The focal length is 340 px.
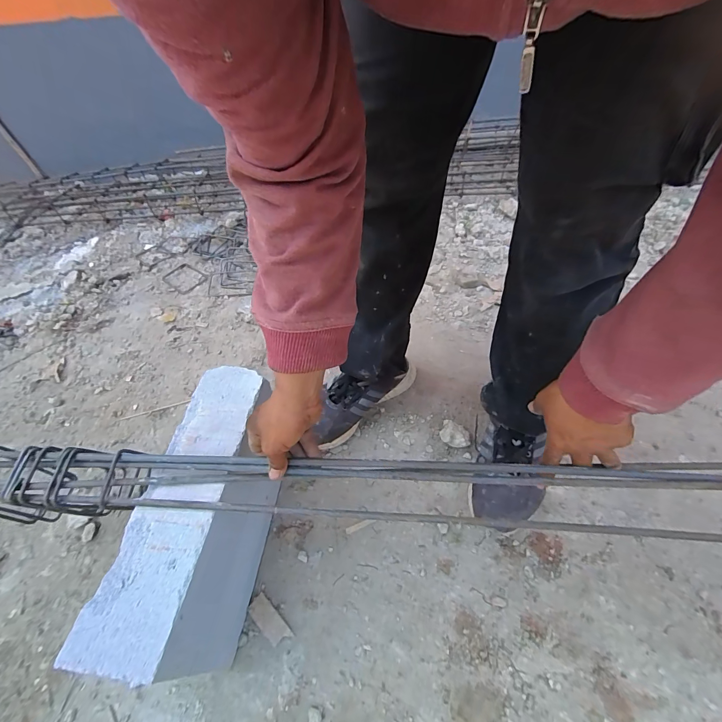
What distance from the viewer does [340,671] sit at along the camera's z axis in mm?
443

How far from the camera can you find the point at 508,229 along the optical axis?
1.068 m

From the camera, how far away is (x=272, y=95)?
0.614ft

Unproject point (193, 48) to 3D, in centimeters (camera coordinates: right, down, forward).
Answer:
(-8.3, -15.4, 16.6)

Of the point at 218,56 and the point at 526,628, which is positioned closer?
the point at 218,56

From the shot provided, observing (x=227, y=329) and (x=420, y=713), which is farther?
(x=227, y=329)

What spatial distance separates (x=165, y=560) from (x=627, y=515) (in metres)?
0.638

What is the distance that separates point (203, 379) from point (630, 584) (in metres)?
0.674

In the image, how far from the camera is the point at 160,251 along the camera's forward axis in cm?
114.5

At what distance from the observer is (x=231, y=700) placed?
1.414ft

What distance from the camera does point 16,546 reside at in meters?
0.564

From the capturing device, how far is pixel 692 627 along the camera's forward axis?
43.1cm

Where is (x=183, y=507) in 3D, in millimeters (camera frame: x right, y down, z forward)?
(-204, 168, 387)

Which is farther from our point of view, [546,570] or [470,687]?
[546,570]

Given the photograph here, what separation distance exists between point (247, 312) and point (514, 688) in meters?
0.844

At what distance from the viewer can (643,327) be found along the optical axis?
24.3cm

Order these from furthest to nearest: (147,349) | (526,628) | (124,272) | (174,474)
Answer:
(124,272) > (147,349) > (526,628) > (174,474)

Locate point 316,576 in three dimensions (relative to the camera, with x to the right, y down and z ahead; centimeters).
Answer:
(-6.7, 32.8, 51.3)

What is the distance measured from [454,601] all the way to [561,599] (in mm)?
146

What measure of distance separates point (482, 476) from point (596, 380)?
0.154 meters

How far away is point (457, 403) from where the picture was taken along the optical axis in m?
0.684

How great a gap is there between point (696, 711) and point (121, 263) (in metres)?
1.572

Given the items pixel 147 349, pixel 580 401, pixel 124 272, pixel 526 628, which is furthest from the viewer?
pixel 124 272
